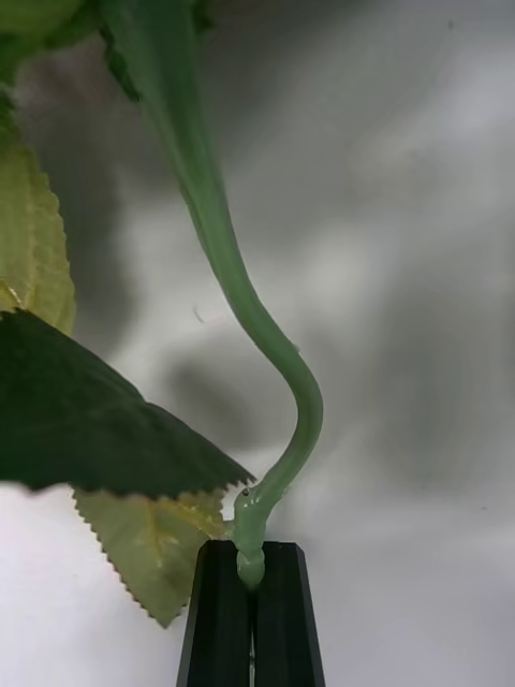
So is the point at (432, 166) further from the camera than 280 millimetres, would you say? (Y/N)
N

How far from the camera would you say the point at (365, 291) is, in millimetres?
about 121 millimetres

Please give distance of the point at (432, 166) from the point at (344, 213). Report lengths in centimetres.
about 2.6 centimetres

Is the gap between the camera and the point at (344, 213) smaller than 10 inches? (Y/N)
Y

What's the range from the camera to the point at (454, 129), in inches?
about 4.4 inches

